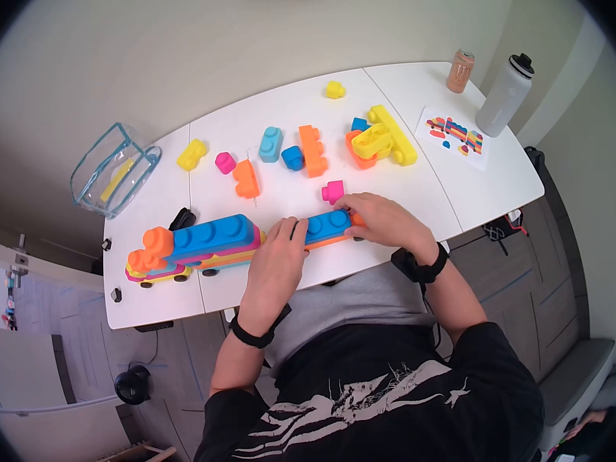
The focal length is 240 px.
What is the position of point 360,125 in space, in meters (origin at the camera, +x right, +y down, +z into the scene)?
(0.125, -0.249, 0.509)

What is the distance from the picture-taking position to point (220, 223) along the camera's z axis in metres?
0.334

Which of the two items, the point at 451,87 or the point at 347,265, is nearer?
the point at 347,265

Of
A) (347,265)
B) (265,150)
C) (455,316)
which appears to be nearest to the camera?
(455,316)

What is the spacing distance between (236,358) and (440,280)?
351mm

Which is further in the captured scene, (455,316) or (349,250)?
(349,250)

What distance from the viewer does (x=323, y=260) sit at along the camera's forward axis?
471mm

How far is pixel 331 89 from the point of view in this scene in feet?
1.880

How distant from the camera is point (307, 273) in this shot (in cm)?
47.4

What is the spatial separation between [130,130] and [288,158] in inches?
17.50

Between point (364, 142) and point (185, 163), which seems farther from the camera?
point (185, 163)

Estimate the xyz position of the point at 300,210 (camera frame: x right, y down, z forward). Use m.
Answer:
(-0.017, -0.043, 0.500)

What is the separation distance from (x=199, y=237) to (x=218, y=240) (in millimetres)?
34

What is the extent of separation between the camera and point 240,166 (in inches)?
20.11

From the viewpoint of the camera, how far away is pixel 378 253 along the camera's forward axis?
45.1cm

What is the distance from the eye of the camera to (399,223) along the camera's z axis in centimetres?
33.1

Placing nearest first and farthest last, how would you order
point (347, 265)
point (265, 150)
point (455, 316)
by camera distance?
point (455, 316) < point (347, 265) < point (265, 150)

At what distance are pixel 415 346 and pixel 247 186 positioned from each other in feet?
1.569

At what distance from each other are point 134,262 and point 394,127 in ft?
2.104

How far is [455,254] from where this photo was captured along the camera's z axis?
1.106 meters

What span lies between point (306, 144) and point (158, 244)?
36.8cm

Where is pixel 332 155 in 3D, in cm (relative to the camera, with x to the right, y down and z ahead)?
(5.9, -17.9, 53.7)

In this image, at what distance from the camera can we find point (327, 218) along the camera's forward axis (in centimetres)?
41.6
